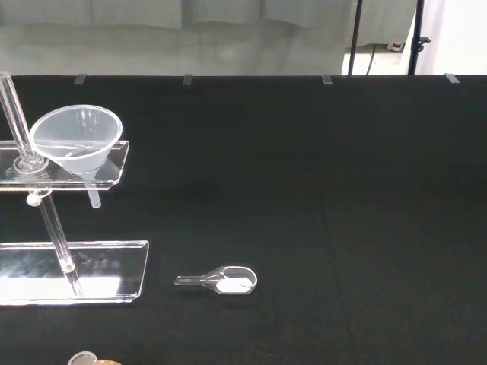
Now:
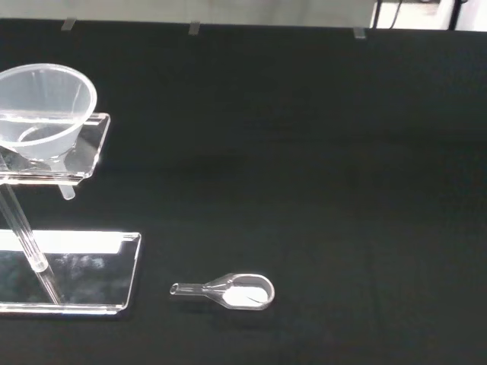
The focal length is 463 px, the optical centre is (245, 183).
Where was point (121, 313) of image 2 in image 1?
[135, 301]
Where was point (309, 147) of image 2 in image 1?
[285, 171]
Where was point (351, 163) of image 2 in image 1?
[320, 183]
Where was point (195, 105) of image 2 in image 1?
[190, 141]
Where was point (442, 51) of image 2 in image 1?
[396, 92]
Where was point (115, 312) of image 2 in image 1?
[130, 300]
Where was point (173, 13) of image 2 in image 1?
[168, 68]
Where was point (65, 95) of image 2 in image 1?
[96, 127]
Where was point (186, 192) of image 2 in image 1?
[185, 209]
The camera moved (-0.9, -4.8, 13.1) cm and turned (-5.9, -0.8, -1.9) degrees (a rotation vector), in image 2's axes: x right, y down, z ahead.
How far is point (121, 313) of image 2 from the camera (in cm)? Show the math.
In image 1: (135, 301)
Lens distortion: small
With the camera's turn undone = (135, 301) rotated by (5.9, 0.8, 1.9) degrees = (141, 248)
Parallax in y = 248 - 313 = -65 px
Pixels from centre = 248 - 183 = 65 px
Depth = (focal length * move down - pixels from centre * move ahead) / parallax = (463 * (-4.8) - 65 * 13.1) / (-65) = (-2222.4 - 851.5) / (-65) = -3073.9 / (-65) = 47.3 cm
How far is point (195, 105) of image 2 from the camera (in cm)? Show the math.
In image 1: (190, 141)
Lens distortion: small
With the camera's turn undone = (190, 141) rotated by (5.9, 0.8, 1.9) degrees = (198, 91)
Parallax in y = 91 - 105 = -14 px
Pixels from centre = 91 - 183 = -92 px
Depth = (focal length * move down - pixels from centre * move ahead) / parallax = (463 * (-4.8) - (-92) * 13.1) / (-14) = (-2222.4 - (-1205.2)) / (-14) = -1017.2 / (-14) = 72.7 cm
